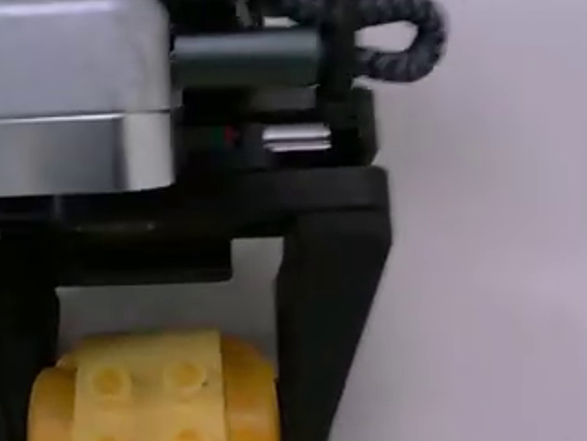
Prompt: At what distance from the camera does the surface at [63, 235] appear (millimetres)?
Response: Roughly 178 millimeters.

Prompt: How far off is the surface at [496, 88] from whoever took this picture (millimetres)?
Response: That's 301 millimeters.

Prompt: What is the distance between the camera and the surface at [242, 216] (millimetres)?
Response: Looks like 146 millimeters.

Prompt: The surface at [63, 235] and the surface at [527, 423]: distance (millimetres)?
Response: I get 132 millimeters.

